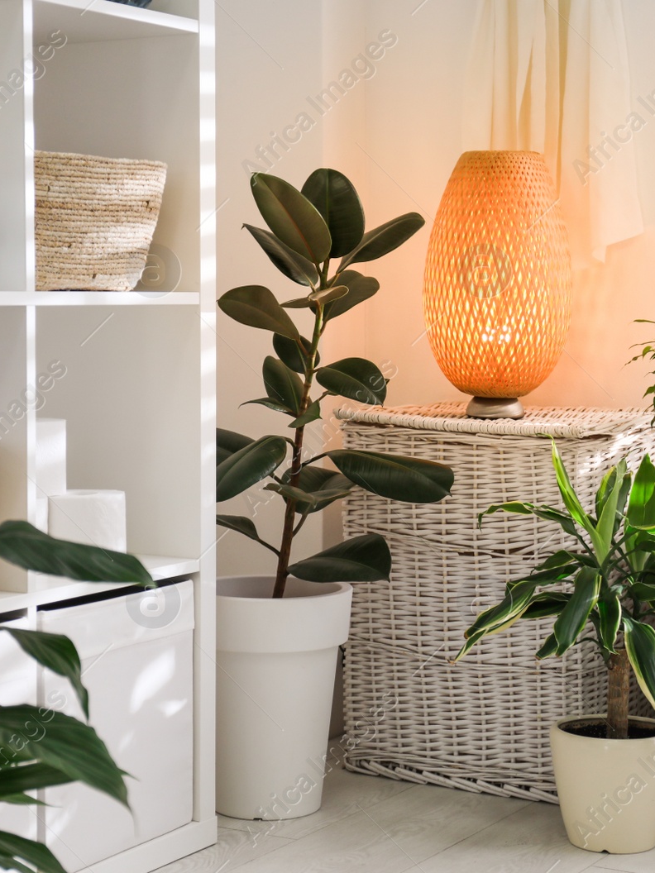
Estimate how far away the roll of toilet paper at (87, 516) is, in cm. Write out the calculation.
Opposite edges: (47, 520), (126, 520)
Physical size ≈ 12.7 cm
Size in pixels = 126 - 47 = 79 px
Focal length ≈ 1310 px
Distance from the camera = focal length × physical size / size in pixels = 1310 × 12.7 / 79 = 210.6 cm
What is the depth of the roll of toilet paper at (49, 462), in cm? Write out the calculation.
Opposite edges: (50, 418), (50, 496)
Physical size ≈ 12.3 cm
Size in pixels = 496 - 418 = 78 px
Distance from the camera = focal length × physical size / size in pixels = 1310 × 12.3 / 78 = 206.6 cm
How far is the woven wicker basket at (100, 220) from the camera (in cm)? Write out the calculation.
Opposite edges: (100, 156), (100, 290)
Physical size ≈ 21.4 cm
Size in pixels = 290 - 156 = 134 px
Distance from the camera = focal length × physical size / size in pixels = 1310 × 21.4 / 134 = 209.2 cm
